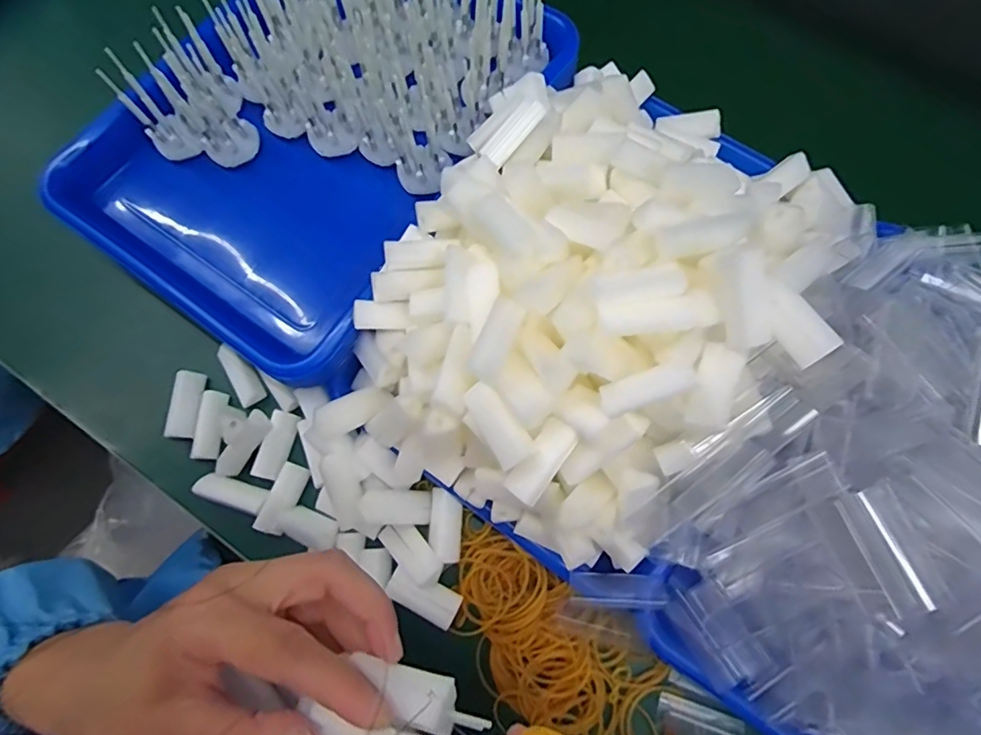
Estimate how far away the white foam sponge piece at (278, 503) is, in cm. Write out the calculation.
Edges: (300, 465), (265, 533)
True size ≈ 5.0 cm
Apparent size = √((300 - 265)² + (533 - 465)²) = 76 px
Focal length ≈ 540 px
Distance = focal length × true size / apparent size = 540 × 5.0 / 76 = 35.5 cm
